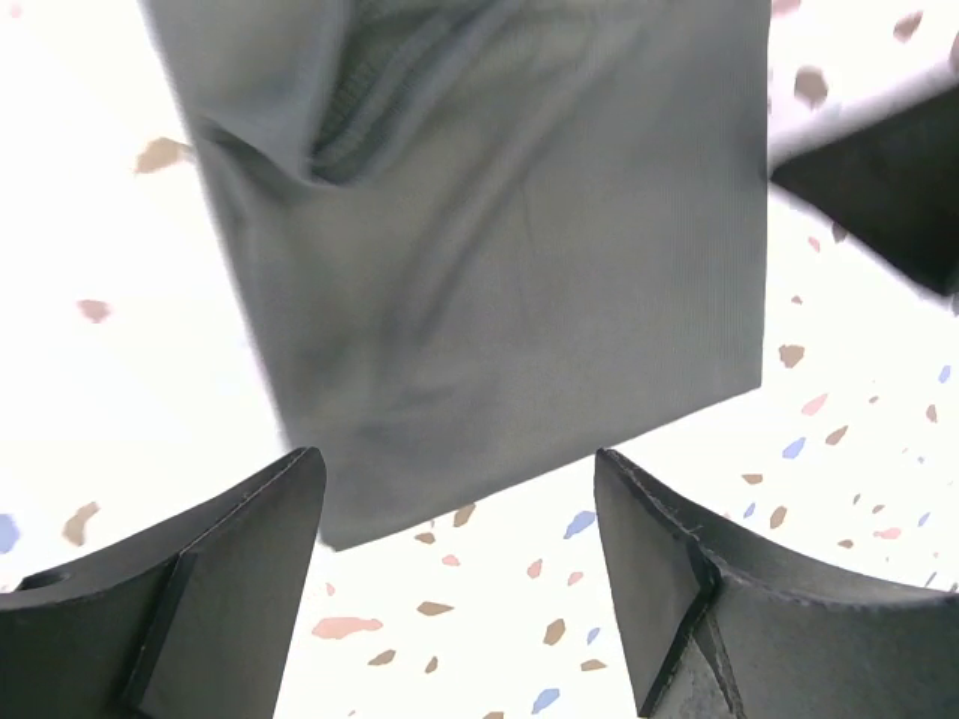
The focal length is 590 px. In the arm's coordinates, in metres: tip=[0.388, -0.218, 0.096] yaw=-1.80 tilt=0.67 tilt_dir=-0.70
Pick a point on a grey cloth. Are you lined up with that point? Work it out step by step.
Grey cloth: at (490, 205)
Going straight down, the gripper lands at: (391, 374)
Offset right in the picture ≈ 0.040 m
Offset up in the picture ≈ 0.064 m
Picture right, in the arm's axes = (cos(yaw), sin(yaw)) = (cos(-1.80), sin(-1.80)) = (-0.227, -0.974)
Picture up, in the arm's axes = (-sin(yaw), cos(yaw)) = (0.974, -0.227)
Move = offset right × picture right + offset up × picture up = 0.040 × (-0.227, -0.974) + 0.064 × (0.974, -0.227) = (0.053, -0.053) m
Goal = tip + move = (0.388, -0.218) + (0.053, -0.053) = (0.441, -0.271) m
Distance to move = √(0.053² + (-0.053)²) = 0.075 m
Lined up (within 0.02 m)? 0.075 ≥ 0.02, so no
